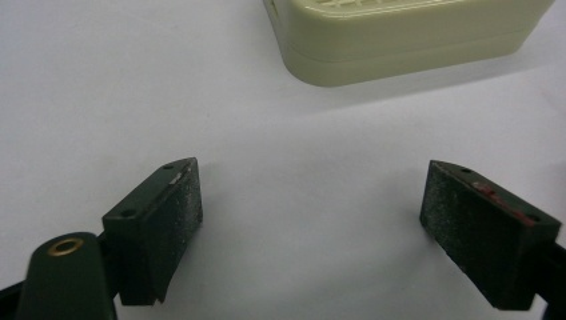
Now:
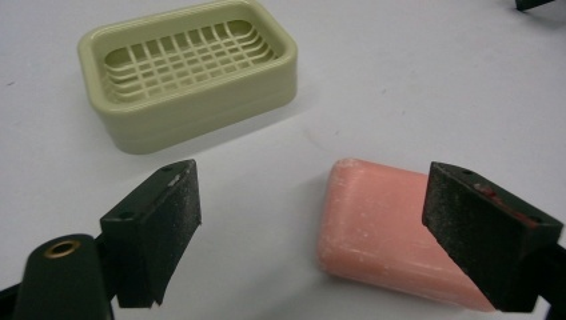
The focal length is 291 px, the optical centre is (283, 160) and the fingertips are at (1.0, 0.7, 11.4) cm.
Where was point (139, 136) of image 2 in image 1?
[332, 59]
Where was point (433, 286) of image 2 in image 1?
out of view
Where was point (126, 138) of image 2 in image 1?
[316, 57]
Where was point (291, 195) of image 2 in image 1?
[537, 178]
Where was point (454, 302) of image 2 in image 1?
out of view
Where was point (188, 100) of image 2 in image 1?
[416, 18]
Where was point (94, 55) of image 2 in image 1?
out of view
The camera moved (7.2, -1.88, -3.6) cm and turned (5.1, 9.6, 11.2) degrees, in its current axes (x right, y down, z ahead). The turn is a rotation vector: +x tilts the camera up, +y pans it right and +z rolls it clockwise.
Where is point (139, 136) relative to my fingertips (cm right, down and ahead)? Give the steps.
Same point in image 1: (332, 59)
Lens distortion: small
With the camera's turn undone = (332, 59) rotated by (-5.1, -9.6, -11.2) degrees = (265, 85)
Parallax in x = 265 - 139 = 126 px
Pixels from centre = 265 - 283 = -18 px
Depth = (focal length · move right - pixels from centre · move ahead) / parallax = (291 · 7.2 - (-18) · (-3.6)) / 126 = (2095.2 - 64.8) / 126 = 2030.4 / 126 = 16.1 cm
Right of the camera = (x - centre x) · depth / focal length = (139 - 283) · 16.1 / 291 = -8.0 cm
Down from the camera = (y - centre y) · depth / focal length = (136 - 160) · 16.1 / 291 = -1.3 cm
Offset = (right, down, depth) - fingertips = (-8.0, -1.3, 16.1) - (1.0, 0.7, 11.4) = (-9.0, -2.0, 4.7) cm
Would closing now pinch that exact spot? no
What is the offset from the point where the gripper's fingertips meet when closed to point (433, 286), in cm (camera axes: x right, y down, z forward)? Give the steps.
Same point in image 1: out of view, so can't triangulate
Estimated depth ≈ 11.3 cm
Right of the camera = (x - centre x) · depth / focal length = (433 - 283) · 11.3 / 291 = 5.8 cm
Down from the camera = (y - centre y) · depth / focal length = (286 - 160) · 11.3 / 291 = 4.9 cm
Offset = (right, down, depth) - fingertips = (5.8, 4.9, 11.3) - (1.0, 0.7, 11.4) = (4.8, 4.2, -0.1) cm
Would closing now pinch that exact spot? no
